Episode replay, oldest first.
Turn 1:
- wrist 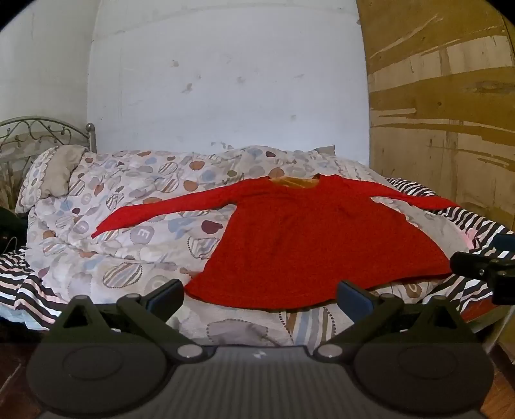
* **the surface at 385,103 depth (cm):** 132
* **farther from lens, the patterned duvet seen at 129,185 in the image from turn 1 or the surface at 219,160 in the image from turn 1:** surface at 219,160 in the image from turn 1
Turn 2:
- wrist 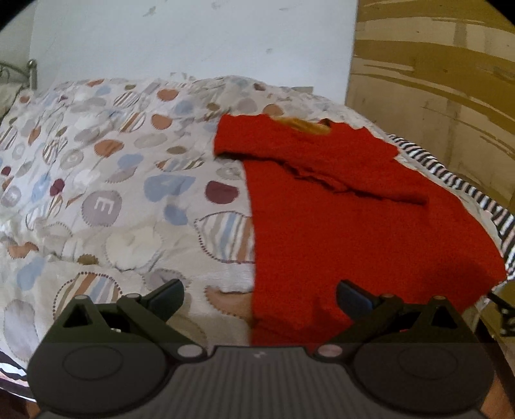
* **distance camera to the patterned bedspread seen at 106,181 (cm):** 30
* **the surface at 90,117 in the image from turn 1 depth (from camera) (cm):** 154
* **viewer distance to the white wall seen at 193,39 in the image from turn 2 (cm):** 109
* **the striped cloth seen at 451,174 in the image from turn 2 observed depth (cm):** 58
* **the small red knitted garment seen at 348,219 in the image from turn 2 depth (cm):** 27
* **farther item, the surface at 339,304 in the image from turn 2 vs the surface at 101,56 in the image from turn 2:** surface at 101,56 in the image from turn 2
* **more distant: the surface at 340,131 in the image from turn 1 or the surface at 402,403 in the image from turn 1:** surface at 340,131 in the image from turn 1
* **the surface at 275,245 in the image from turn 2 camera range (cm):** 23
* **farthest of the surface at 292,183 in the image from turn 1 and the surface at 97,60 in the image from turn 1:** surface at 97,60 in the image from turn 1
